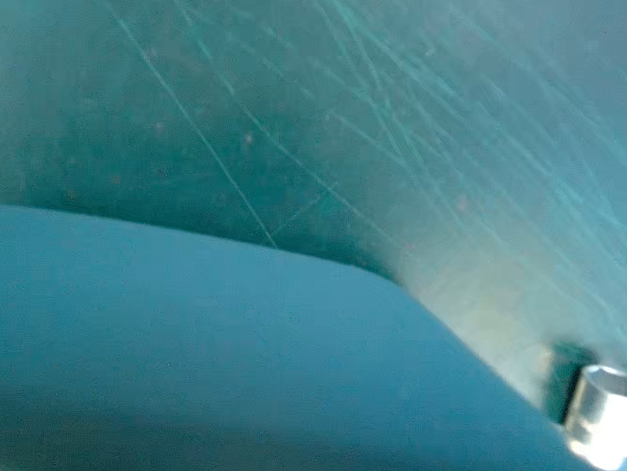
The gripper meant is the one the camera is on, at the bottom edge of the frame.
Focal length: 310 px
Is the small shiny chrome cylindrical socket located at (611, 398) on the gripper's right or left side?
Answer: right
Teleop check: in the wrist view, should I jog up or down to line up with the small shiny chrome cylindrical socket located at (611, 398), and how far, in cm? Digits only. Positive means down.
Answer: -2.1
